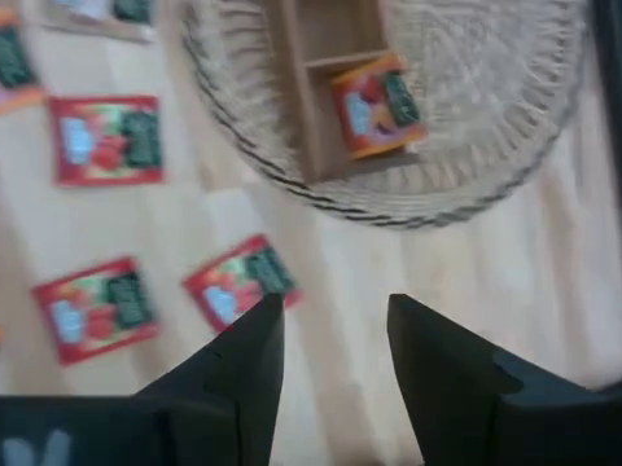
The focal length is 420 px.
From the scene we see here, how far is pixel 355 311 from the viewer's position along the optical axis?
0.371m

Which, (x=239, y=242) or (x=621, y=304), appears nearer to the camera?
(x=239, y=242)

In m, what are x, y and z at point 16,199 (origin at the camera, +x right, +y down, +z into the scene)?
(-0.214, -0.024, 0.296)

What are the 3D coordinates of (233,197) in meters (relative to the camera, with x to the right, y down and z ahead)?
(-0.062, -0.029, 0.337)

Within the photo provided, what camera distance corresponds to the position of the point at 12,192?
0.968 feet

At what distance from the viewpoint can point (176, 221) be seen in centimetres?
32.7

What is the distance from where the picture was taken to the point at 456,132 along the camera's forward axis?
0.380 m

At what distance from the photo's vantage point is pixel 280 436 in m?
0.360

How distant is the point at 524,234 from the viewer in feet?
1.347

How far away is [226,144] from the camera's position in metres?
0.333

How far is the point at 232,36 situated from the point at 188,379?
31.9 cm

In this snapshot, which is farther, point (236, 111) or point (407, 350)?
point (236, 111)

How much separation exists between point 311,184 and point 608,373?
0.381 m

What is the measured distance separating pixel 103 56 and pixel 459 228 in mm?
328

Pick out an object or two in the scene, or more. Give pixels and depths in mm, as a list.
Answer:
- basket (490, 143): 390 mm
- orange sachet (376, 106): 298 mm

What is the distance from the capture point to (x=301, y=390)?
14.26 inches

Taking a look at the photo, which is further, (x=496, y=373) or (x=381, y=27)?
(x=381, y=27)

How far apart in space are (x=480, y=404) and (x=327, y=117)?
260 millimetres
